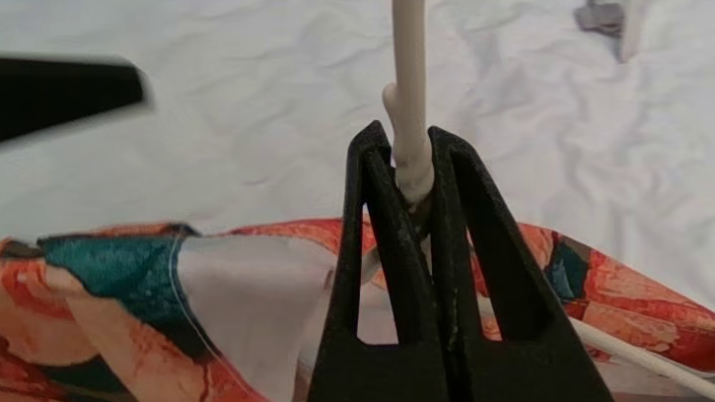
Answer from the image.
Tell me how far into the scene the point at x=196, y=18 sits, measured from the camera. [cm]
66.0
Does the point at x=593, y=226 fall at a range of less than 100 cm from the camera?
Yes.
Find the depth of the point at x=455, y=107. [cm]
66.0
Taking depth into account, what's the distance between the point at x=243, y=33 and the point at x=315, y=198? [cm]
20.2
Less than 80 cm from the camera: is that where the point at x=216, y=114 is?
Yes.
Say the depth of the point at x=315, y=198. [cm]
58.9
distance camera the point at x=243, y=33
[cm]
65.8
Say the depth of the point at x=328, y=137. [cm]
62.1
